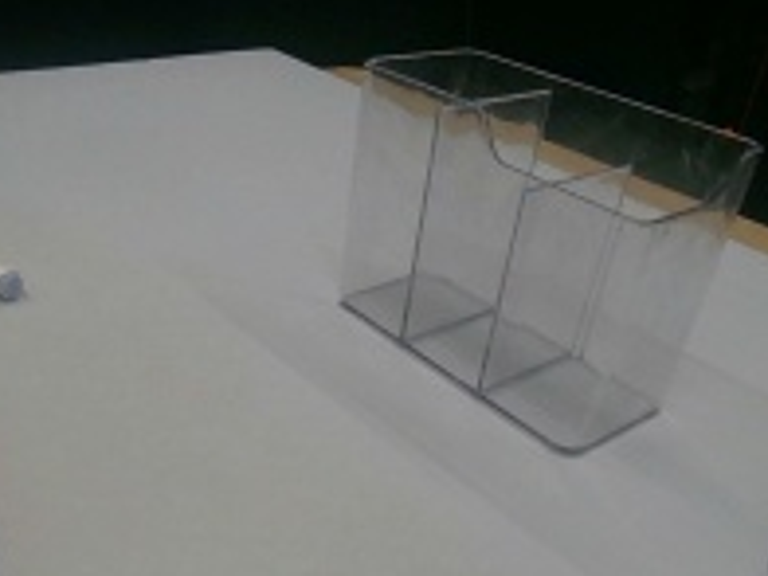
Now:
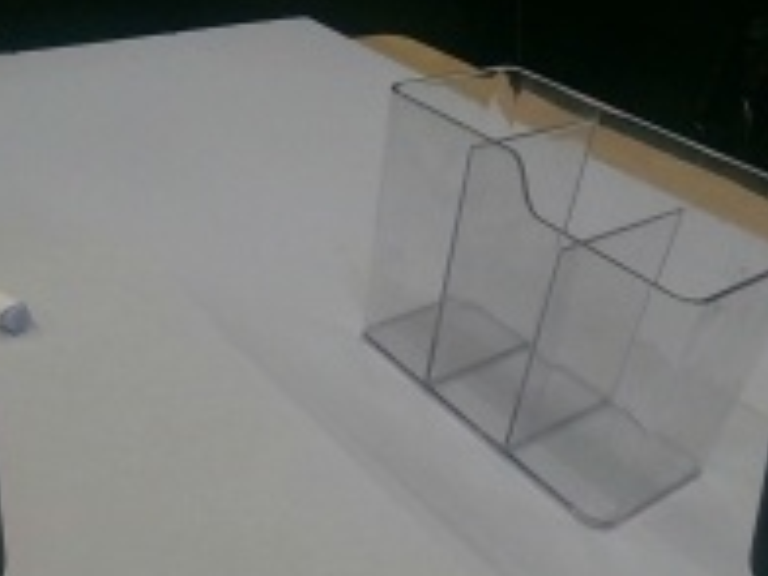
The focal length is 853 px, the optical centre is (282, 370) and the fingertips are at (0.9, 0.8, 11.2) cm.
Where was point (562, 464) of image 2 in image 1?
[532, 404]
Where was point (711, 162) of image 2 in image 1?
[655, 124]
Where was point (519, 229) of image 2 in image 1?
[485, 179]
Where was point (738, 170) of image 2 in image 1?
[679, 125]
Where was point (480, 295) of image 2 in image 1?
[446, 271]
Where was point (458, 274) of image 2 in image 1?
[425, 252]
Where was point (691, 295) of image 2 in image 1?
[643, 217]
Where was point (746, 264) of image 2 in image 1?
[689, 204]
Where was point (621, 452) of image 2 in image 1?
[586, 393]
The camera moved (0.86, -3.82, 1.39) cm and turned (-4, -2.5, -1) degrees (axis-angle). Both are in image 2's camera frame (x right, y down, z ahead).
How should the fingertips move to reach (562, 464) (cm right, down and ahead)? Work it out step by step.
In image 1: (532, 404)
Lens distortion: small
With the camera's turn undone = (532, 404) rotated by (4, 2.5, 1) degrees = (573, 349)
Parallax in y = 349 - 464 = -115 px
Pixels from centre = 349 - 370 = -21 px
Depth = (focal length * move down - pixels from centre * move ahead) / parallax = (853 * (-3.82) - (-21) * 1.39) / (-115) = (-3258.46 - (-29.19)) / (-115) = -3229.27 / (-115) = 28.1 cm
Right of the camera = (x - centre x) * depth / focal length = (562 - 282) * 28.1 / 853 = 9.2 cm
Down from the camera = (y - centre y) * depth / focal length = (464 - 370) * 28.1 / 853 = 3.1 cm
Offset = (right, down, depth) - fingertips = (9.2, 3.1, 28.1) - (0.9, 0.8, 11.2) = (8.3, 2.3, 16.9) cm
Between the fingers? no
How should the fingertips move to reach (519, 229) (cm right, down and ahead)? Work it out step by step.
In image 1: (485, 179)
Lens distortion: small
With the camera's turn undone = (485, 179) rotated by (4, 2.5, 1) degrees = (533, 117)
Parallax in y = 117 - 229 = -112 px
Pixels from centre = 117 - 370 = -253 px
Depth = (focal length * move down - pixels from centre * move ahead) / parallax = (853 * (-3.82) - (-253) * 1.39) / (-112) = (-3258.46 - (-351.67)) / (-112) = -2906.79 / (-112) = 26.0 cm
Right of the camera = (x - centre x) * depth / focal length = (519 - 282) * 26.0 / 853 = 7.2 cm
Down from the camera = (y - centre y) * depth / focal length = (229 - 370) * 26.0 / 853 = -4.3 cm
Offset = (right, down, depth) - fingertips = (7.2, -4.3, 26.0) - (0.9, 0.8, 11.2) = (6.3, -5.1, 14.8) cm
Between the fingers? no
